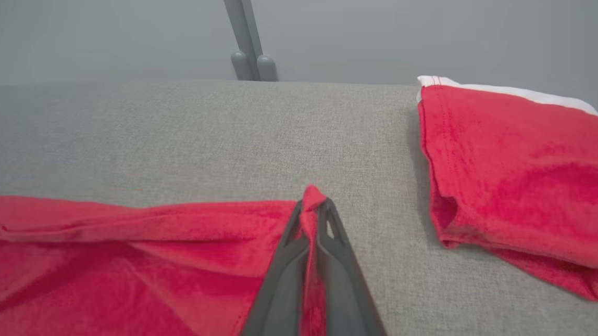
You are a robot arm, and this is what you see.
Question: In the actual world, the red garment seen at (133, 265) is how far from the pale wall seen at (444, 21)?
Answer: 21.3 in

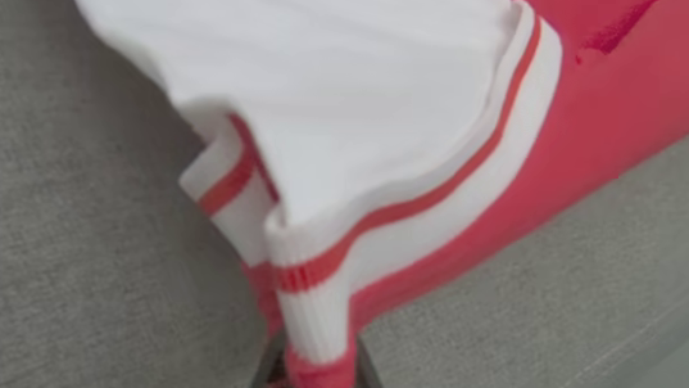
Question: In the actual world, pixel (214, 366) is how far from pixel (22, 167)?
Answer: 2.4 in

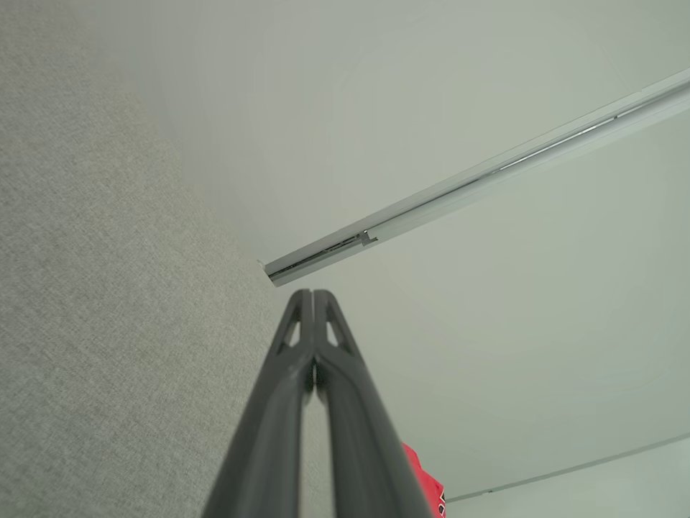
Question: In the actual world, pixel (365, 164) is how far from the post seen at (507, 169)?
Answer: 11.3 in

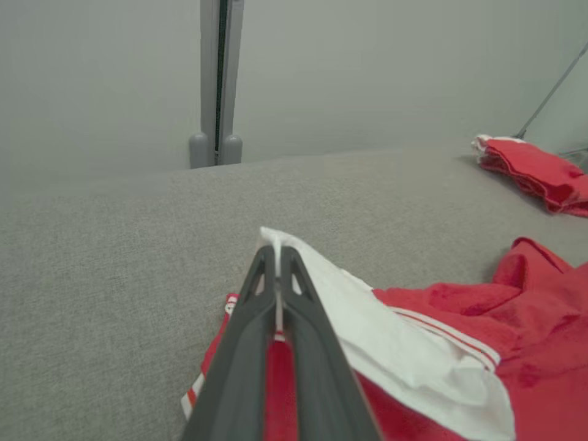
Question: In the actual world, pixel (571, 150) is how far from the grey upright post seen at (216, 79)?
Answer: 43.6 in

